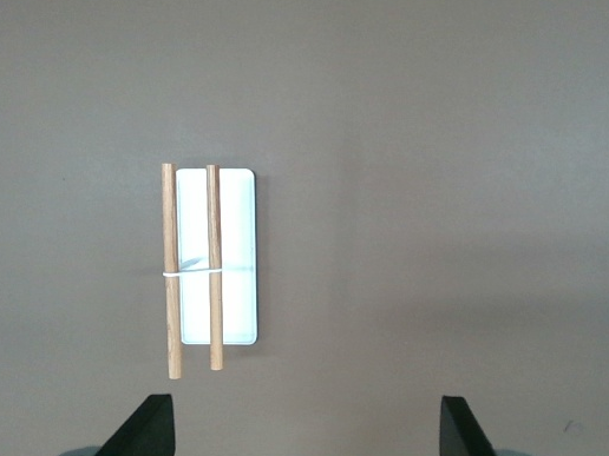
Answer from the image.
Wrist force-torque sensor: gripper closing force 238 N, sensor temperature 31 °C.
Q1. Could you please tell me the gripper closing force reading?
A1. 238 N

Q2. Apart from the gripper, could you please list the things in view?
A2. Two wooden sticks, a white rectangular tray-like object and a thin white band.

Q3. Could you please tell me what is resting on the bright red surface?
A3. The surface is actually a plain greyish-brown, not bright red.

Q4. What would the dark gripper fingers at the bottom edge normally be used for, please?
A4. They are normally used for grasping and holding objects.

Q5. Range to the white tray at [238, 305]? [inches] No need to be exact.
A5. about 25 inches

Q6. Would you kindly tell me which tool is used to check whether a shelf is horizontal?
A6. A spirit level.

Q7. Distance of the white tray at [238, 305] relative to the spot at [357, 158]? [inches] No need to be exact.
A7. about 10 inches

